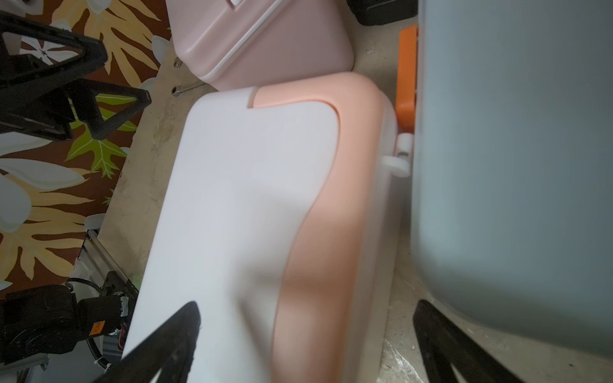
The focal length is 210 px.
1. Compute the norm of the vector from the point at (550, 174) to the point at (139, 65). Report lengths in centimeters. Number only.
82.9
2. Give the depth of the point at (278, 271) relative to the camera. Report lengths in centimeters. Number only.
10.6
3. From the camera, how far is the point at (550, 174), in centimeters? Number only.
6.4
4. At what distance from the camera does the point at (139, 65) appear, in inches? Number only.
23.8
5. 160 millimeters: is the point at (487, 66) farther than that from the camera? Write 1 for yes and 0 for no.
0
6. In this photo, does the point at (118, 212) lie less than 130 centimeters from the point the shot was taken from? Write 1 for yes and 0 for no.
1
